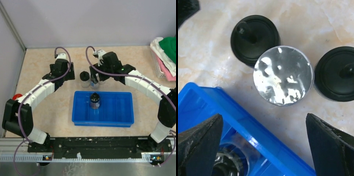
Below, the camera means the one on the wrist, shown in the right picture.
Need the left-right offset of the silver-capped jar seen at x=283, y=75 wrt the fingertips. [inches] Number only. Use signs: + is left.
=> -0.7
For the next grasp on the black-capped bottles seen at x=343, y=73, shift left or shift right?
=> right
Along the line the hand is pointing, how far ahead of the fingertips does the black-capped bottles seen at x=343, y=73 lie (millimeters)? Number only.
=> 40
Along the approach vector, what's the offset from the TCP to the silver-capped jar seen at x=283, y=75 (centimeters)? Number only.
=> 3.3
